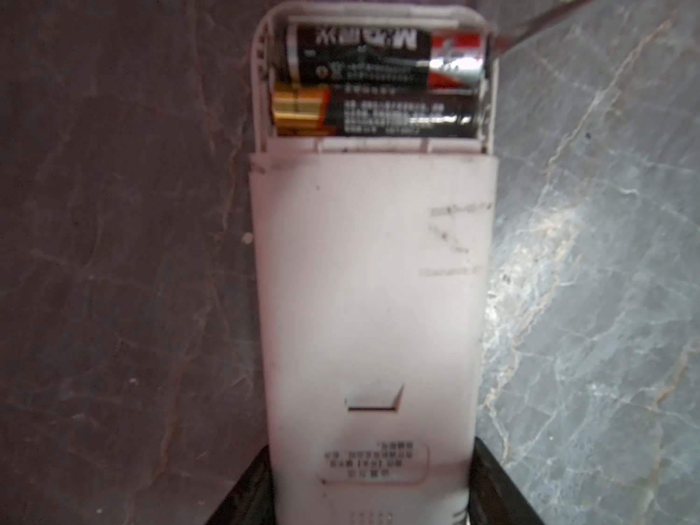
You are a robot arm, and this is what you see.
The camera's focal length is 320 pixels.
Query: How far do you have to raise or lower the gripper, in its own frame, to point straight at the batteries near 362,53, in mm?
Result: up 97 mm
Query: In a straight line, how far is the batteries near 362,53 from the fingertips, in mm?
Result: approximately 99 mm
